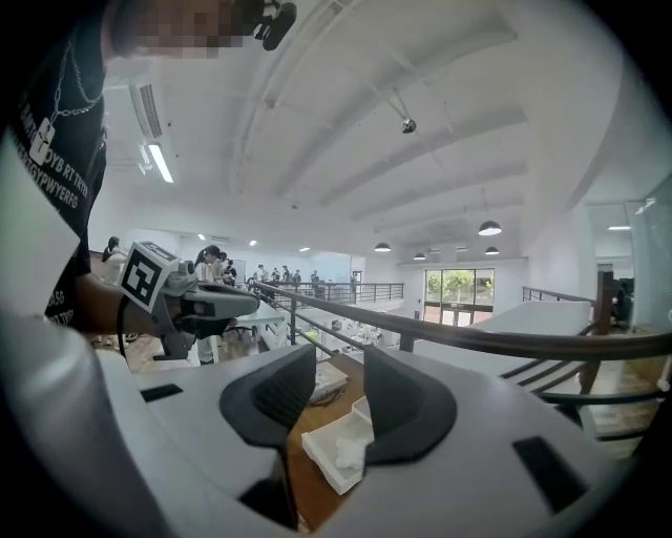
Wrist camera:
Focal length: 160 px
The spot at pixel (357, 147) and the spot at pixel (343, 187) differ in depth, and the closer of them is the spot at pixel (357, 147).
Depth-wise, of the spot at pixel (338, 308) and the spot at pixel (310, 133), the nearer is the spot at pixel (338, 308).
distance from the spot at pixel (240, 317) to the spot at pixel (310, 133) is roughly 3.23 meters
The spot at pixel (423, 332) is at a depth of 0.63 meters.
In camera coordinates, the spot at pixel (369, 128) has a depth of 2.31 meters.
